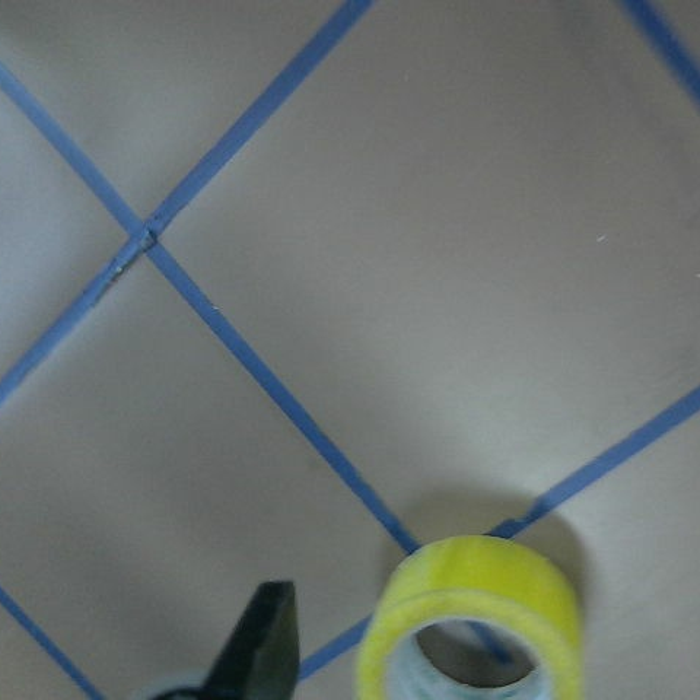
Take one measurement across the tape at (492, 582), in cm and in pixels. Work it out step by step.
Physical size ≈ 9.9 cm
Opposite edges: (374, 617), (578, 617)
Size in the image = 578 - 374 = 204 px
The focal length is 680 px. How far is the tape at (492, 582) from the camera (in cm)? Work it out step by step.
Distance = focal length · physical size / size in the image = 680 · 9.9 / 204 = 33.0 cm
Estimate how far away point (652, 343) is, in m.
0.318
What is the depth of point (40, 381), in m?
0.378
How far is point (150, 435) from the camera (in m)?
0.375
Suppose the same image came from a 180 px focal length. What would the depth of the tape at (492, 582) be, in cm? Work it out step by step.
Distance = focal length · physical size / size in the image = 180 · 9.9 / 204 = 8.7 cm
